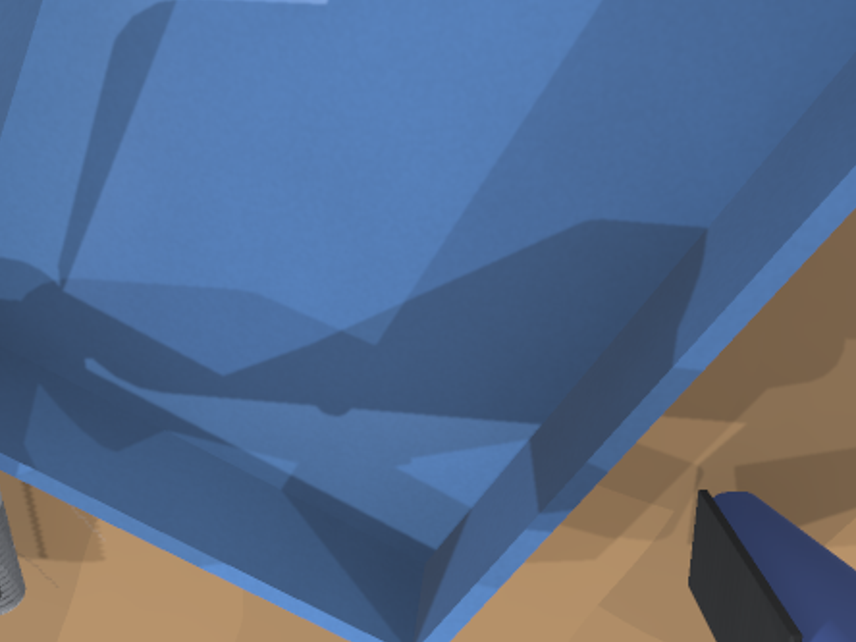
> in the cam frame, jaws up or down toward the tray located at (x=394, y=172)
Move up in the image.
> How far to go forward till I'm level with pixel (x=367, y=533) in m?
0.008m more.
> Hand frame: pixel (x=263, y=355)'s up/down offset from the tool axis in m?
0.024m up.
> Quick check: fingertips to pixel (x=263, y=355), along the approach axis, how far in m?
0.005m more.
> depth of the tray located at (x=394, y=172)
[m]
About 0.089m.
